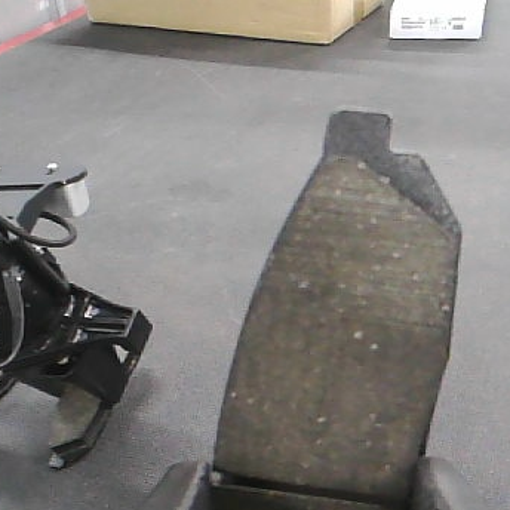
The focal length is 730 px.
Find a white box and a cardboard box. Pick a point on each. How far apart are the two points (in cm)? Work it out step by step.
White box: pixel (423, 27), depth ≈ 112.5 cm
Cardboard box: pixel (282, 20), depth ≈ 113.8 cm
Offset in the image plane ≈ 21.6 cm
Depth offset = 113.8 - 112.5 = 1.3 cm
Total distance = √(offset in the image plane² + depth offset²) = √(21.6² + 1.3²) = 21.6 cm
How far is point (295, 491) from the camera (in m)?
0.118
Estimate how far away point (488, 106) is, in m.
0.918
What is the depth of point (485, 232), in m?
0.674
